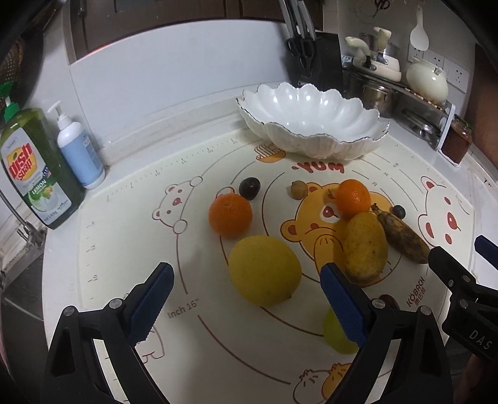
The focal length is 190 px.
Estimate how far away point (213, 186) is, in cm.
25.9
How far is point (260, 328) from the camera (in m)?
0.143
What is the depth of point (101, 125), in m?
0.277
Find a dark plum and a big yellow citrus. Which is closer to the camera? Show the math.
Dark plum: at (249, 188), depth ≈ 22.6 cm
Big yellow citrus: at (265, 269), depth ≈ 12.9 cm
Compare the depths: 12.9 < 22.6
Closer: big yellow citrus
